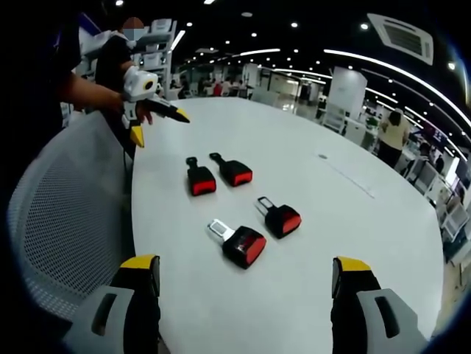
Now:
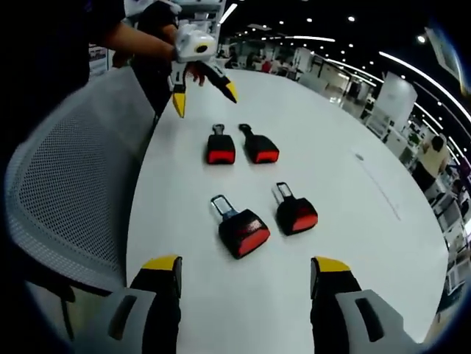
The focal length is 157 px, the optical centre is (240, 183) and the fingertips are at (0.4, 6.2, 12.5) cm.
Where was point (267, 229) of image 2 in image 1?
[263, 237]
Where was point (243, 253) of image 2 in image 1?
[249, 263]
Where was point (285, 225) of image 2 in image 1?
[275, 230]
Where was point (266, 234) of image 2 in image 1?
[263, 241]
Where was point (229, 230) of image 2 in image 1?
[233, 247]
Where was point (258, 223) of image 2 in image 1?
[255, 234]
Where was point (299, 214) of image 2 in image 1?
[285, 219]
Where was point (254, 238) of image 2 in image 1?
[255, 248]
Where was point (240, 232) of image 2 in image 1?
[242, 246]
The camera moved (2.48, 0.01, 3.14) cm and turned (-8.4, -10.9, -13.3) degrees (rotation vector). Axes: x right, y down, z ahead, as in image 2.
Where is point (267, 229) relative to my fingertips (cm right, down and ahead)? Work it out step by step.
Same point in image 1: (263, 237)
Lens distortion: small
Without the rotation = (263, 237) rotated by (8.4, 10.9, 13.3) degrees = (282, 221)
Shift in x = 282 − 267 = 15 px
Pixels from centre = 282 − 240 = 42 px
Depth = (focal length × move right − pixels from centre × move ahead) ÷ shift = (157 × 2.48 − 42 × 3.14) ÷ 15 = (389.36 − 131.88) ÷ 15 = 257.48 ÷ 15 = 17.2 cm
Right of the camera ≈ 3.1 cm
Down from the camera ≈ 5.2 cm
From the fingertips = (right, down, depth) − fingertips = (3.1, 5.2, 17.2) − (0.4, 6.2, 12.5) = (2.7, -1.0, 4.7) cm
Would closing now pinch that exact spot? no
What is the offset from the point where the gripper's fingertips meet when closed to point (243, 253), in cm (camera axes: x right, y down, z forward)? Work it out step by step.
Same point in image 1: (249, 263)
Lens distortion: small
Without the rotation = (249, 263) rotated by (8.4, 10.9, 13.3) degrees = (262, 240)
Shift in x = 262 − 243 = 19 px
Pixels from centre = 262 − 240 = 22 px
Depth = (focal length × move right − pixels from centre × move ahead) ÷ shift = (157 × 2.48 − 22 × 3.14) ÷ 19 = (389.36 − 69.08) ÷ 19 = 320.28 ÷ 19 = 16.9 cm
Right of the camera ≈ 0.3 cm
Down from the camera ≈ 8.0 cm
From the fingertips = (right, down, depth) − fingertips = (0.3, 8.0, 16.9) − (0.4, 6.2, 12.5) = (-0.1, 1.8, 4.4) cm
Would closing now pinch that exact spot? no
